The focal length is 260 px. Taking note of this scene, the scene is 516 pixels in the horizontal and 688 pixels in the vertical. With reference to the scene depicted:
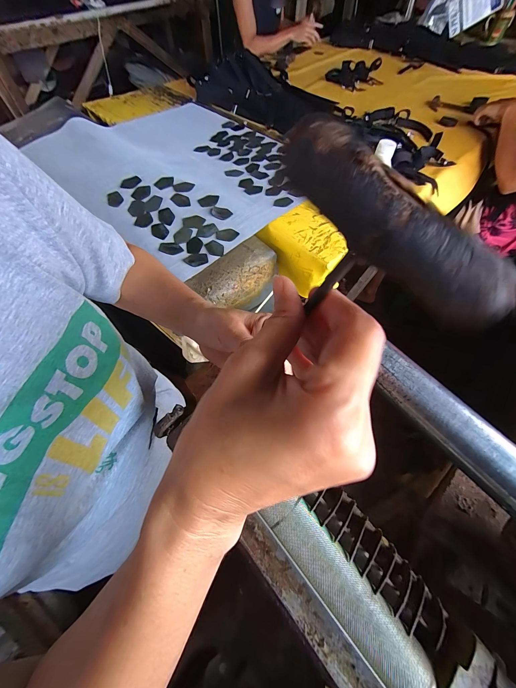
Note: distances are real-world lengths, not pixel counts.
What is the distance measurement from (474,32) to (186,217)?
7.890 feet

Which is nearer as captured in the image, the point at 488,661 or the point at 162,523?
the point at 162,523

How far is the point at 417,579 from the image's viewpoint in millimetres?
223

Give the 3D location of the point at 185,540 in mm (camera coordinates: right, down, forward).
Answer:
(-30, 83, 109)

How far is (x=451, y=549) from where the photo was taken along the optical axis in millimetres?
357

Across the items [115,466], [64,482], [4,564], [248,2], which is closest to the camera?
[4,564]

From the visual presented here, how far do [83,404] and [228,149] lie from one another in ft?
3.120

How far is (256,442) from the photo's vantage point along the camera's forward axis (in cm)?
9.2

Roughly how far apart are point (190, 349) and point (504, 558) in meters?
0.611

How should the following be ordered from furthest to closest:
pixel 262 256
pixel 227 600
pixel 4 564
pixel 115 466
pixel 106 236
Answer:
pixel 227 600 → pixel 262 256 → pixel 106 236 → pixel 115 466 → pixel 4 564

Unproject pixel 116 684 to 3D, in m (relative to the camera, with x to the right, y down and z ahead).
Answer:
(-0.063, 0.153, 0.116)

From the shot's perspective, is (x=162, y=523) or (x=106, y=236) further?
(x=106, y=236)

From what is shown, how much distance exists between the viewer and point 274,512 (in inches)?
8.49

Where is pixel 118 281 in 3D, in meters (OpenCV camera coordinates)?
(-0.165, -0.074, 0.307)

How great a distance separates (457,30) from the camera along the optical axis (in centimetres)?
156.8

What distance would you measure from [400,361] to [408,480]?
667 mm

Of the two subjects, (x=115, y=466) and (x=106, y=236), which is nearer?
(x=115, y=466)

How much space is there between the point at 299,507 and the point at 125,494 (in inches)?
7.80

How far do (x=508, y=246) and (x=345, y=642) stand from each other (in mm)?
1370

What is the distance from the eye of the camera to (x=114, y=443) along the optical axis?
25.4 cm

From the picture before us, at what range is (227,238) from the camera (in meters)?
0.638

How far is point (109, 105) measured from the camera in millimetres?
1037

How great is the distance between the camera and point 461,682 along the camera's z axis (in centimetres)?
17.2
